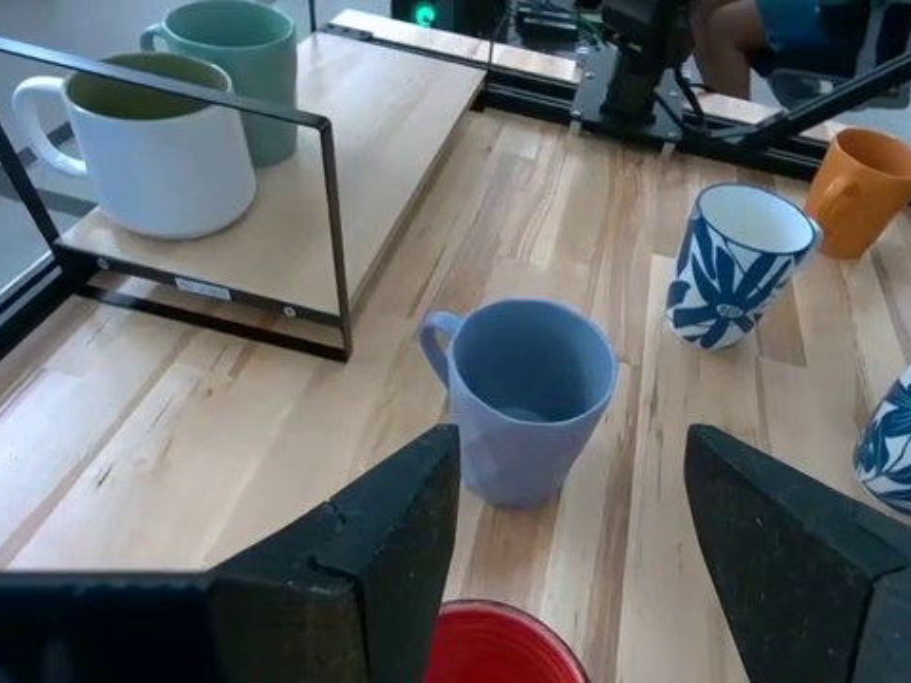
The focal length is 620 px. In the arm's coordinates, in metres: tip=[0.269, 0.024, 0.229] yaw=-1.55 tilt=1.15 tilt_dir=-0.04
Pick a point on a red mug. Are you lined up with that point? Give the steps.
Red mug: pixel (505, 651)
Going straight down, the gripper lands: below the image
Gap right in the image ~ 0.002 m
Gap up in the image ~ 0.023 m
Image right, in the arm's axes = (cos(yaw), sin(yaw)) = (cos(-1.55), sin(-1.55)) = (0.021, -1.000)
Image up, in the arm's axes = (-sin(yaw), cos(yaw)) = (1.000, 0.021)
Move = gap right * image right + gap up * image up = 0.002 * (0.021, -1.000) + 0.023 * (1.000, 0.021) = (0.023, -0.002) m
New position = tip + move = (0.269, 0.024) + (0.023, -0.002) = (0.292, 0.022) m
Distance to move = sqrt(0.023**2 + (-0.002)**2) = 0.023 m
Lined up (within 0.02 m)? 0.023 >= 0.02, so no
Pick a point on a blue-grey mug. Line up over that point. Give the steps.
Blue-grey mug: pixel (522, 397)
Going straight down, the gripper lands: below the image
Gap right in the image ~ 0.015 m
Gap up in the image ~ 0.195 m
Image right, in the arm's axes = (cos(yaw), sin(yaw)) = (cos(-1.55), sin(-1.55)) = (0.021, -1.000)
Image up, in the arm's axes = (-sin(yaw), cos(yaw)) = (1.000, 0.021)
Move = gap right * image right + gap up * image up = 0.015 * (0.021, -1.000) + 0.195 * (1.000, 0.021) = (0.195, -0.011) m
New position = tip + move = (0.269, 0.024) + (0.195, -0.011) = (0.464, 0.013) m
Distance to move = sqrt(0.195**2 + (-0.011)**2) = 0.195 m
Lined up before the move (within 0.02 m)? 0.195 >= 0.02, so no
